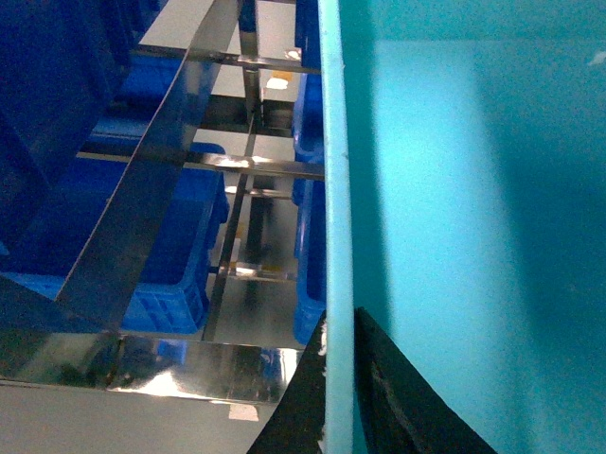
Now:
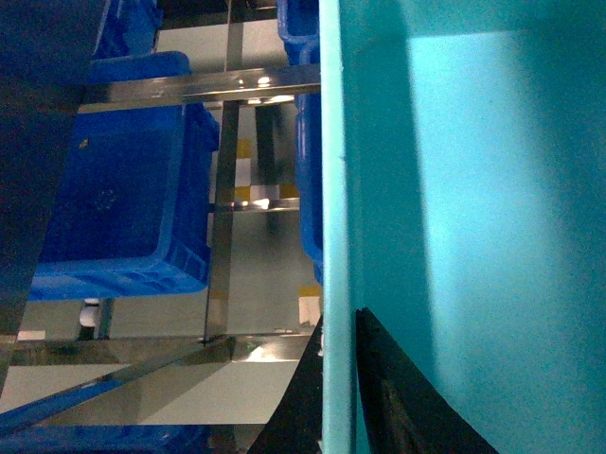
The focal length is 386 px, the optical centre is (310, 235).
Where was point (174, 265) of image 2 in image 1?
[186, 300]
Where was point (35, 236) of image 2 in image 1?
[153, 232]
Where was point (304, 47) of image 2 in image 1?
[311, 158]
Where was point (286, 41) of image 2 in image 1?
[298, 152]
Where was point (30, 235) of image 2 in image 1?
[152, 231]
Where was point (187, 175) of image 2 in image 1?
[209, 233]
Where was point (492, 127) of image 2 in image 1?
[444, 208]
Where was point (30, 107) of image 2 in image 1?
[170, 156]
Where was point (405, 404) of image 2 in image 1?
on the gripper
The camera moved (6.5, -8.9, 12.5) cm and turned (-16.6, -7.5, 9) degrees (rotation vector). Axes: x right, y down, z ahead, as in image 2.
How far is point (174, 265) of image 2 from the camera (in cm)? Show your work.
In image 1: (186, 300)
Lens distortion: small
Without the rotation = (186, 300) rotated by (16.6, 7.5, -9) degrees = (244, 201)
Disparity in x = 244 - 174 = 70 px
Pixels from centre = 244 - 310 = -66 px
Depth = (focal length · move right - pixels from centre · move ahead) / disparity = (386 · 6.5 - (-66) · 12.5) / 70 = (2509 - (-825)) / 70 = 3334 / 70 = 47.6 cm
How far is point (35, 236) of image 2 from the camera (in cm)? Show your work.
In image 1: (153, 232)
Lens distortion: small
Without the rotation = (153, 232) rotated by (16.6, 7.5, -9) degrees = (198, 141)
Disparity in x = 198 - 35 = 163 px
Pixels from centre = 198 - 310 = -112 px
Depth = (focal length · move right - pixels from centre · move ahead) / disparity = (386 · 6.5 - (-112) · 12.5) / 163 = (2509 - (-1400)) / 163 = 3909 / 163 = 24.0 cm
